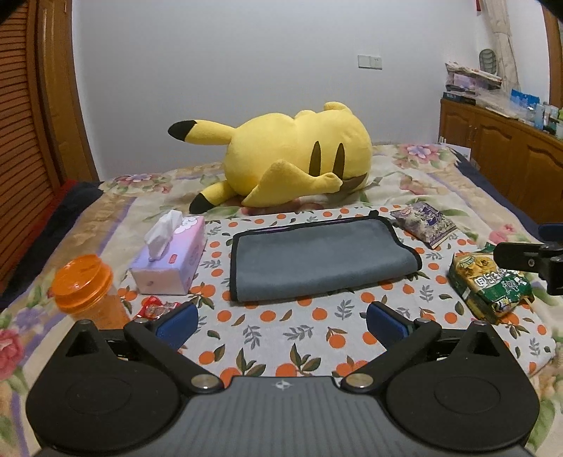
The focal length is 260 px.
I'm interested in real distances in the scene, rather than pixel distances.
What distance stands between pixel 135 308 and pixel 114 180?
70.0 cm

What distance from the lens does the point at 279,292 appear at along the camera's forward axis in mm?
360

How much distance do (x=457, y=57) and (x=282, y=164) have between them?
6.365 feet

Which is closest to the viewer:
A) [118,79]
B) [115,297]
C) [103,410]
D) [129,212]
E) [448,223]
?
[103,410]

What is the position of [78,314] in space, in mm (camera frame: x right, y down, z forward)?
(-215, 74, 204)

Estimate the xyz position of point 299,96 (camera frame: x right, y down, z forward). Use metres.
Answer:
(0.097, -0.917, 1.448)

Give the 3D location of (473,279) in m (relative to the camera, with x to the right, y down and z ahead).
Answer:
(0.281, 0.053, 0.312)

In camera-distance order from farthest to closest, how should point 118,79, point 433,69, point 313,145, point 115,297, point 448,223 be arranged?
point 433,69 > point 118,79 > point 313,145 > point 448,223 > point 115,297

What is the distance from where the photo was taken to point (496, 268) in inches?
12.90

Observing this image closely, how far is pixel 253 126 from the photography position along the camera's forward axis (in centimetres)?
59.0

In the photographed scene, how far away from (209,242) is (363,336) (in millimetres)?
338

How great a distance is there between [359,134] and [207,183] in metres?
0.492

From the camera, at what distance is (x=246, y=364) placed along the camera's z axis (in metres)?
0.283

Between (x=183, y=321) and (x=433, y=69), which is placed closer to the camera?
(x=183, y=321)

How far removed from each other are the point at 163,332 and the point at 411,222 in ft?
1.621

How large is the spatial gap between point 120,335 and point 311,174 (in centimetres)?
58.9

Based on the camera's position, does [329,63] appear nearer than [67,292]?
No

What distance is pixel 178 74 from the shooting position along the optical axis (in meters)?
1.268

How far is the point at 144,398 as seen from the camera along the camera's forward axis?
0.047 meters

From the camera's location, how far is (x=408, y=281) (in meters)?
0.379

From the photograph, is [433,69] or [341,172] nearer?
[341,172]

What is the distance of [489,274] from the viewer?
313 millimetres

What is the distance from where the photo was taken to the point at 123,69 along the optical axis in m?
1.163
